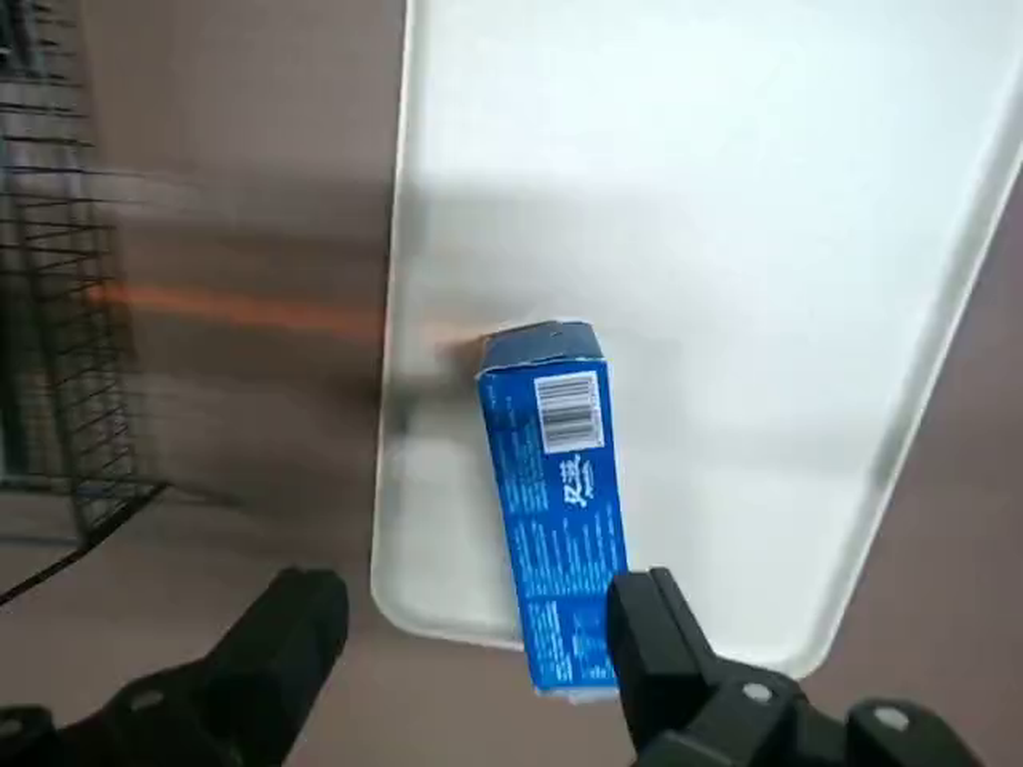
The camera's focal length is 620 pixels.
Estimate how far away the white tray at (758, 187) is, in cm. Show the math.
Actual span: about 27.3 cm
Edges: (390, 304), (948, 340)
Apparent span = sqrt((948 - 390)^2 + (340 - 304)^2) = 559 px
Distance = focal length * actual span / apparent span = 620 * 27.3 / 559 = 30.3 cm
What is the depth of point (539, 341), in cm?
28.1
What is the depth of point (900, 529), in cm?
33.5
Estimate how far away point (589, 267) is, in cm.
29.6
